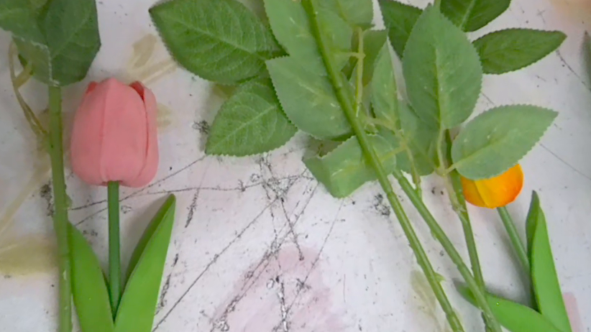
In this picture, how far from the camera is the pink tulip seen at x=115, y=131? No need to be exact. 19 centimetres
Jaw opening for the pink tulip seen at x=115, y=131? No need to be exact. 3 centimetres
